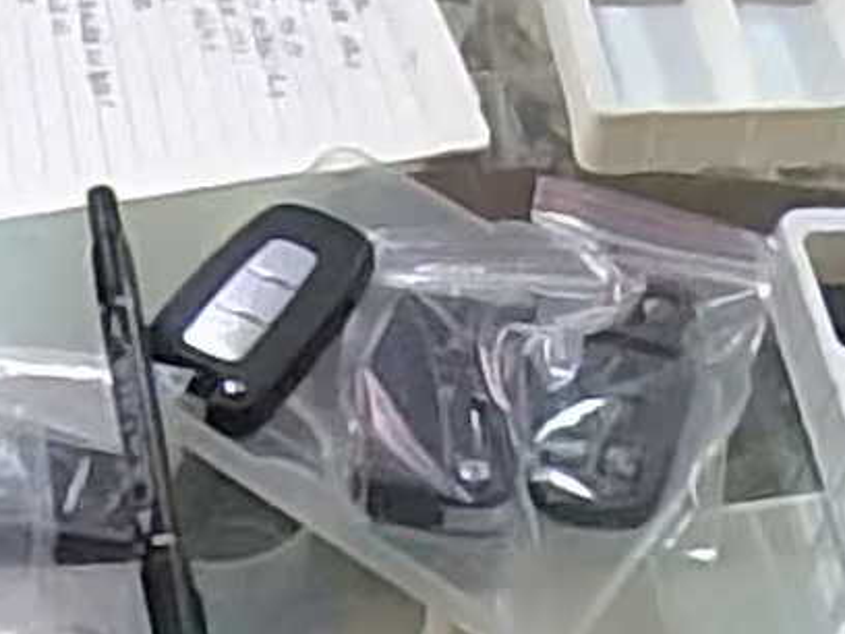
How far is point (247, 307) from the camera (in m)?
0.383
